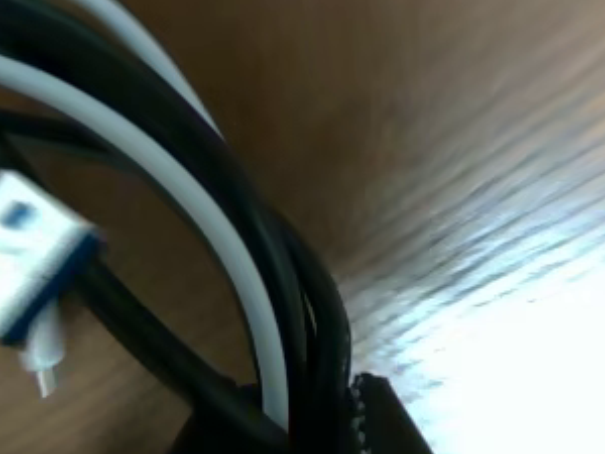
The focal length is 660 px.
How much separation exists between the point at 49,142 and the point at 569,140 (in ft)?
0.26

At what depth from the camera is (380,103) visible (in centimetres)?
10.6

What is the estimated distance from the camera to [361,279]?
115mm

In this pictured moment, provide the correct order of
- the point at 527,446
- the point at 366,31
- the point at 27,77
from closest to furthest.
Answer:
the point at 27,77
the point at 366,31
the point at 527,446

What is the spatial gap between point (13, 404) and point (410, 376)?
0.07m

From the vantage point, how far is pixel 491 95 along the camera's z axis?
104mm

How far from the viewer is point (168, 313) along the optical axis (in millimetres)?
118

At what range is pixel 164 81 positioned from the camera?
8.0 cm

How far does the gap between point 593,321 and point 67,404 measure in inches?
3.84

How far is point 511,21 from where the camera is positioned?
0.10 meters

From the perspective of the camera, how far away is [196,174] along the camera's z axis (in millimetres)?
81

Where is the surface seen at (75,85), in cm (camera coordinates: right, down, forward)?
(-2.7, -1.7, 7.8)

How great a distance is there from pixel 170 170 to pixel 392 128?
0.139 ft

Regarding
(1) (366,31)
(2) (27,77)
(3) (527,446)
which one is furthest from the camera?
(3) (527,446)

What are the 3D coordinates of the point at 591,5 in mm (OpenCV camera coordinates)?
(45, -35, 99)

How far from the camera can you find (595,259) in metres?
0.11

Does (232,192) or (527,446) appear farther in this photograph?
(527,446)

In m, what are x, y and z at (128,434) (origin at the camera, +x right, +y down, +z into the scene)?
(-0.033, 0.039, 0.127)

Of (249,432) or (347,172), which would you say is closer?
(249,432)

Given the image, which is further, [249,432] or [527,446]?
[527,446]

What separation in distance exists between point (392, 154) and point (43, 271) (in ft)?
0.19

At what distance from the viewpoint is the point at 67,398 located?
126mm

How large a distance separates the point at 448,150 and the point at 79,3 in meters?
0.06
